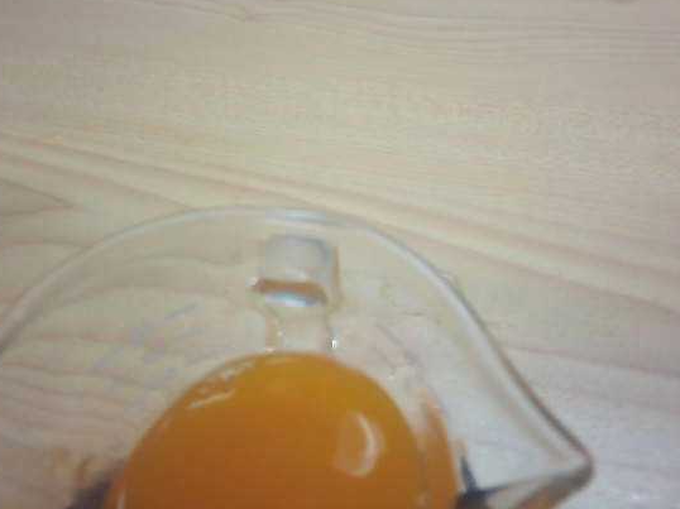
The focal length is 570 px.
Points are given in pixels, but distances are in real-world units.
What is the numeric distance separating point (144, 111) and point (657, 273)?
18.0 cm

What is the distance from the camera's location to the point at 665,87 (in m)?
0.20

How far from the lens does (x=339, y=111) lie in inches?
8.15

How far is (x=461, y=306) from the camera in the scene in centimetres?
14.6

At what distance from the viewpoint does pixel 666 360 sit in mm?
127

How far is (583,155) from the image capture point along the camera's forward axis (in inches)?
7.00

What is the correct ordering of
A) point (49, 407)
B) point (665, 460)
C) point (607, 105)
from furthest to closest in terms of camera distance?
point (607, 105), point (49, 407), point (665, 460)

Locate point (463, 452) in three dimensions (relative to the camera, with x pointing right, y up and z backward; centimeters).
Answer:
(2.8, -4.4, -13.0)

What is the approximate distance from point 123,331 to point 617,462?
0.12 m

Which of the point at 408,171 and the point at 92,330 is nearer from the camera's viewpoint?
the point at 92,330

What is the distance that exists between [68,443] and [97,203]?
77 mm

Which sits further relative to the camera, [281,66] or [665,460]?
[281,66]

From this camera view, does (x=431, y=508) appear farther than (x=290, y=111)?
No

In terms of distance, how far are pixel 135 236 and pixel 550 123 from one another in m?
0.14

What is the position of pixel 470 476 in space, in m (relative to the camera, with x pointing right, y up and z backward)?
(0.028, -0.048, -0.126)

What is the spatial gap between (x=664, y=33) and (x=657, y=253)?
0.409 ft

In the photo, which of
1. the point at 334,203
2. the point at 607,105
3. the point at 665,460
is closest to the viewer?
the point at 665,460

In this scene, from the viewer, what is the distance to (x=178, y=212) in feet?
0.57

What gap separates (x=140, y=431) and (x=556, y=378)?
0.10 meters

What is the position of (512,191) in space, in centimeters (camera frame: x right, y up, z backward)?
(5.1, 1.9, -16.9)

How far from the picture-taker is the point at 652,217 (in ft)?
0.52

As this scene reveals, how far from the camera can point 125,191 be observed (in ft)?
0.61

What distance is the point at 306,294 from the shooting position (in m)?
0.16
